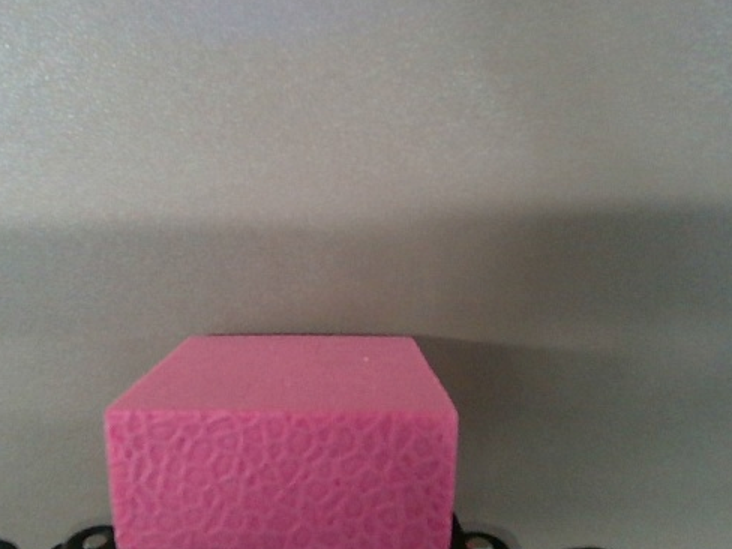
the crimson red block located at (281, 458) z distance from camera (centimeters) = 9.4
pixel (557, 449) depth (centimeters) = 16.7
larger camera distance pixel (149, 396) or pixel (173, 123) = pixel (173, 123)
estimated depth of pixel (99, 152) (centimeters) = 14.6
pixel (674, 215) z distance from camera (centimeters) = 15.6
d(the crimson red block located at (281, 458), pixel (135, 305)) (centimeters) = 8.0
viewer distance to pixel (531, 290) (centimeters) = 15.8
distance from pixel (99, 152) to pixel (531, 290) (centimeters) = 11.9
